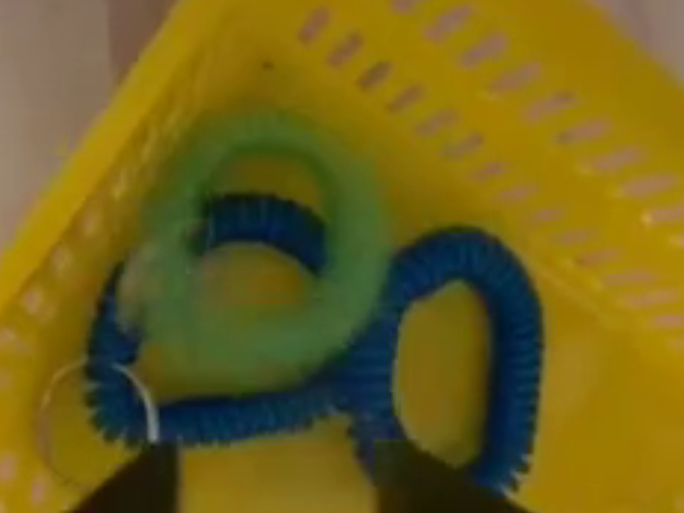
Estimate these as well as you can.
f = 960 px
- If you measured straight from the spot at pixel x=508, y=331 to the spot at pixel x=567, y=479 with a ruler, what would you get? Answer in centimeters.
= 3.9
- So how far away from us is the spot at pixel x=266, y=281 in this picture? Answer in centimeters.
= 17.9
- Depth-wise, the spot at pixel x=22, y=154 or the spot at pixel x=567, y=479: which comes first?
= spot at pixel x=22, y=154
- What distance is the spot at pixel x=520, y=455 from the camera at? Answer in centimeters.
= 18.8
